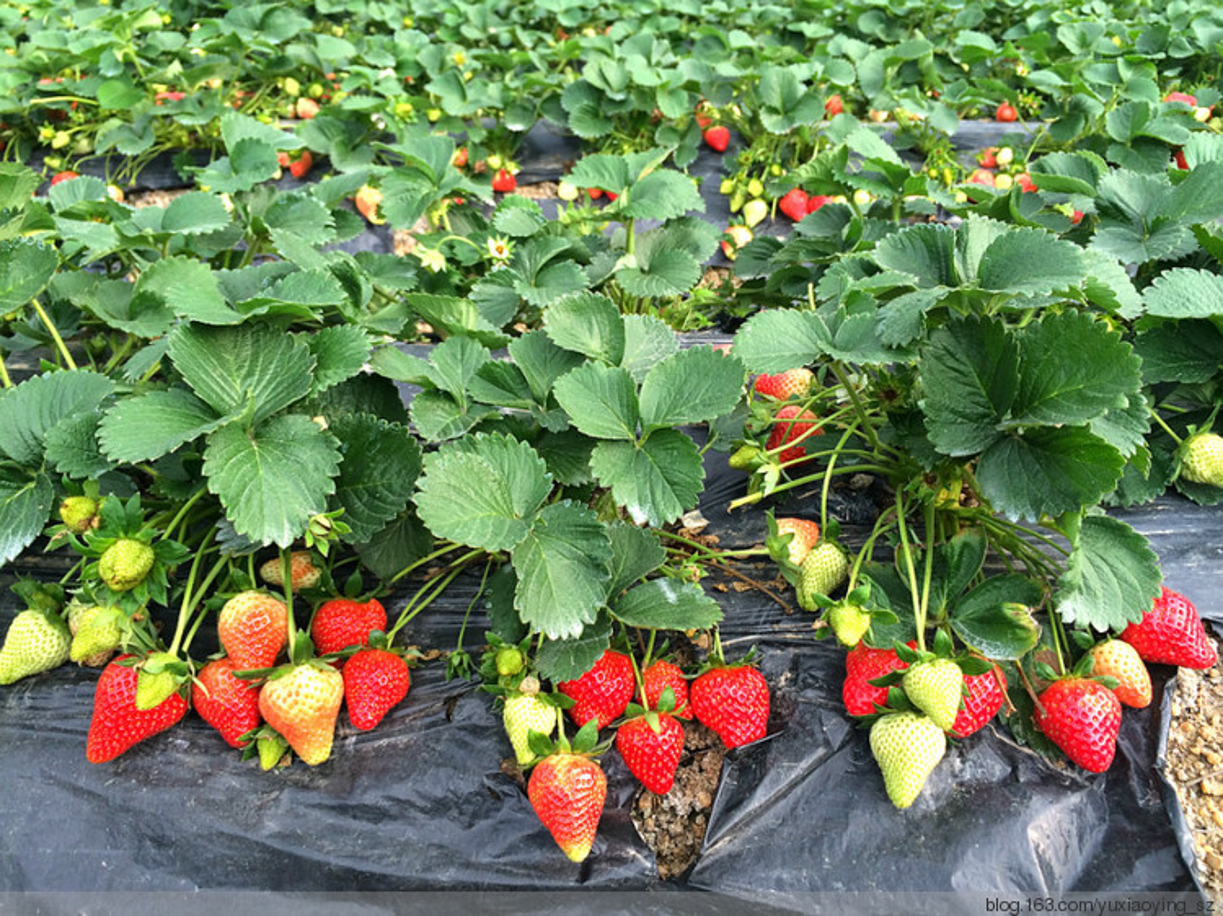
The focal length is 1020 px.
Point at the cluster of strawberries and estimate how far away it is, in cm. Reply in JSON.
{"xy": [635, 739], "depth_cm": 42.7}
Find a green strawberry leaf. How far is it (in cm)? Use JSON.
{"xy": [243, 367], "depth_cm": 44.5}
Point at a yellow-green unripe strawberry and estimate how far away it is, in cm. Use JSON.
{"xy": [907, 753], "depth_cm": 40.2}
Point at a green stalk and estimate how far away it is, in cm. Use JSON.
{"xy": [910, 569], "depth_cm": 44.1}
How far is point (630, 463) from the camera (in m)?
0.44
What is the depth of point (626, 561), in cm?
44.6
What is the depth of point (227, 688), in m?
0.44
